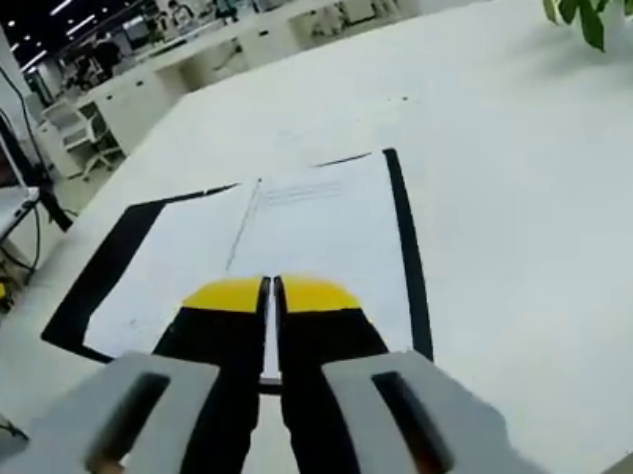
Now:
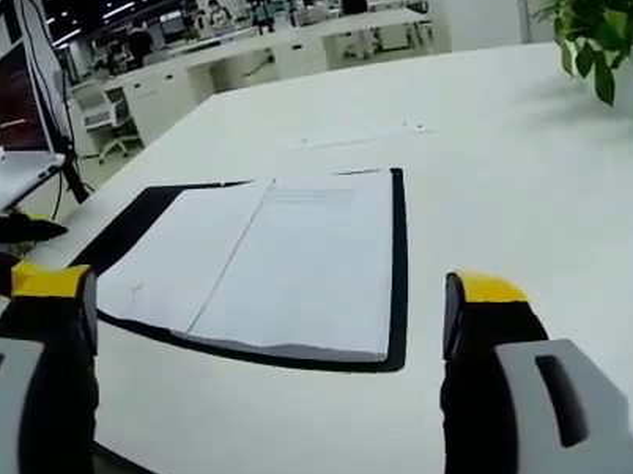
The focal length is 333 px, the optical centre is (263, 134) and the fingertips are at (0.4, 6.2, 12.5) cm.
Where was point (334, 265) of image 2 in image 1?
[340, 269]
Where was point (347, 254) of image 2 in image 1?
[352, 254]
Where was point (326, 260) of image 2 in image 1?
[331, 265]
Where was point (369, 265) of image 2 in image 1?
[378, 264]
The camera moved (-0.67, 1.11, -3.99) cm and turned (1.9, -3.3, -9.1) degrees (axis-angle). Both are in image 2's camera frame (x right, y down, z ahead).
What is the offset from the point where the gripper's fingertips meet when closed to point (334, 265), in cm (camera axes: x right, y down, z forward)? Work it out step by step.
In image 1: (340, 269)
Lens distortion: small
Without the rotation = (340, 269) rotated by (-1.9, 3.3, 9.1) degrees = (338, 296)
Disparity in y = 296 - 265 = 31 px
Pixels from centre = 296 - 134 = 162 px
Depth = (focal length * move down - pixels from centre * move ahead) / disparity = (333 * 1.11 - 162 * (-3.99)) / 31 = (369.63 - (-646.38)) / 31 = 1016.01 / 31 = 32.8 cm
Right of the camera: about 7.6 cm
Down from the camera: about 13.9 cm
From the fingertips = (right, down, depth) - fingertips = (7.6, 13.9, 32.8) - (0.4, 6.2, 12.5) = (7.2, 7.7, 20.3) cm
Between the fingers? no
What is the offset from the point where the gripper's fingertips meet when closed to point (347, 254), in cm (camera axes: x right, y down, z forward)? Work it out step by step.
In image 1: (352, 254)
Lens distortion: small
Without the rotation = (352, 254) rotated by (-1.9, 3.3, 9.1) degrees = (352, 283)
Disparity in y = 283 - 254 = 29 px
Pixels from centre = 283 - 134 = 149 px
Depth = (focal length * move down - pixels from centre * move ahead) / disparity = (333 * 1.11 - 149 * (-3.99)) / 29 = (369.63 - (-594.51)) / 29 = 964.14 / 29 = 33.2 cm
Right of the camera: about 9.0 cm
Down from the camera: about 12.8 cm
From the fingertips = (right, down, depth) - fingertips = (9.0, 12.8, 33.2) - (0.4, 6.2, 12.5) = (8.6, 6.6, 20.7) cm
Between the fingers? no
